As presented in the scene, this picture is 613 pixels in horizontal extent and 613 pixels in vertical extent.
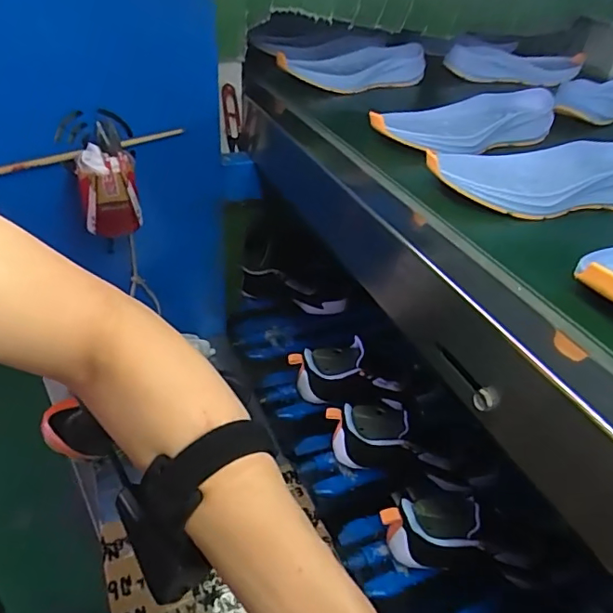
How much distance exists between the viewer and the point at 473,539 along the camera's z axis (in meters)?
0.574

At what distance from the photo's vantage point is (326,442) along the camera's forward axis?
0.748 metres

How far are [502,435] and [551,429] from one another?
0.031 meters

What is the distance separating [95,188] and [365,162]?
0.302m

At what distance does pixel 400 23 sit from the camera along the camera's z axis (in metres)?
0.729

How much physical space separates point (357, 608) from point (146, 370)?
162 millimetres

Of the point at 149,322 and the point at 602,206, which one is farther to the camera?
the point at 602,206

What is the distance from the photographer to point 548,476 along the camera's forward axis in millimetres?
332

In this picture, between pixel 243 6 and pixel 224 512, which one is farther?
pixel 243 6

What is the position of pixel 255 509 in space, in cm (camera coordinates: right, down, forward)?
(-2.6, 10.6, 27.0)

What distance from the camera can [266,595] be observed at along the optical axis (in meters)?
0.257

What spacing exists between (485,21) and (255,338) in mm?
637

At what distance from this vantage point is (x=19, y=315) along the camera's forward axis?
246mm

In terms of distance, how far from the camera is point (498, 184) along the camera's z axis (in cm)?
46.1

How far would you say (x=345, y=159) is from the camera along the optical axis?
56.0cm

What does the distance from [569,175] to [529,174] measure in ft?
0.115

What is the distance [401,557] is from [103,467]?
0.387 meters

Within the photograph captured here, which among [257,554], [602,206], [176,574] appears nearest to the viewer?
[257,554]

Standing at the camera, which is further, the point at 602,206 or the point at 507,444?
the point at 602,206

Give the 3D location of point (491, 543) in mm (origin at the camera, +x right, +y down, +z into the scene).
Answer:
(206, 264, 575)

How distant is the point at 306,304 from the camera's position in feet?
3.176

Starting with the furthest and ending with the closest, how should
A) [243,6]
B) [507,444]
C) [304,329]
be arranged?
[304,329], [243,6], [507,444]

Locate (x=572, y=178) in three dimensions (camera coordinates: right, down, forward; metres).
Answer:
(0.246, -0.118, 0.478)
